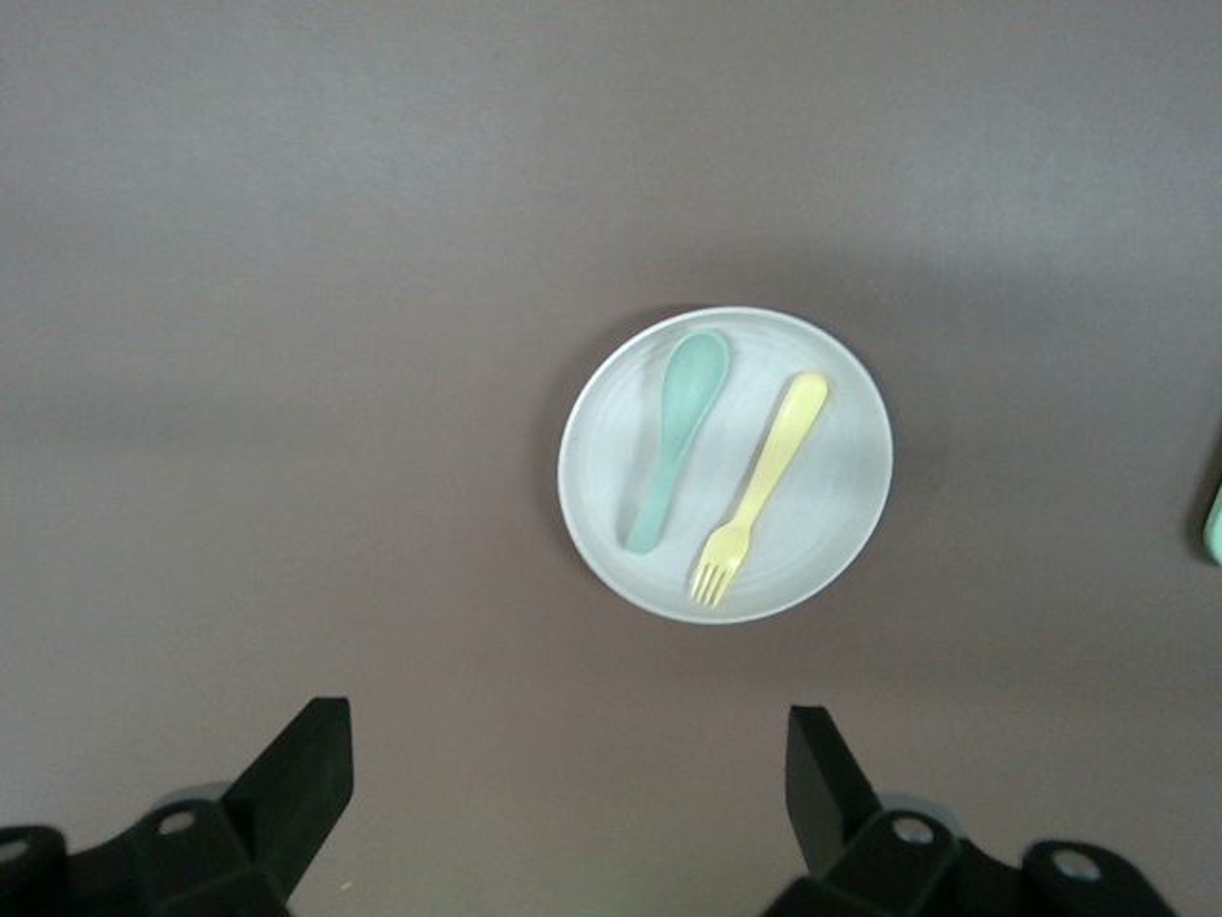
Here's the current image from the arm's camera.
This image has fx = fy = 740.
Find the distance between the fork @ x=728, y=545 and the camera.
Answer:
47.5cm
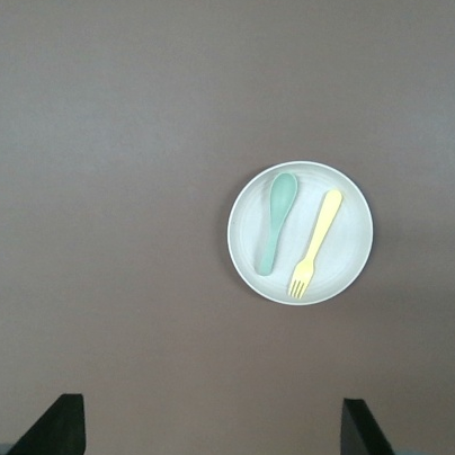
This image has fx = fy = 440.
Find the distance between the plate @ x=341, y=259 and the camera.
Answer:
62.3cm
